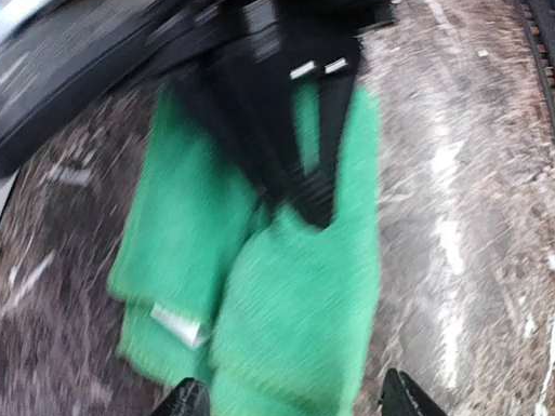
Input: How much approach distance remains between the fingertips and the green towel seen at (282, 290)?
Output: 4.6 cm.
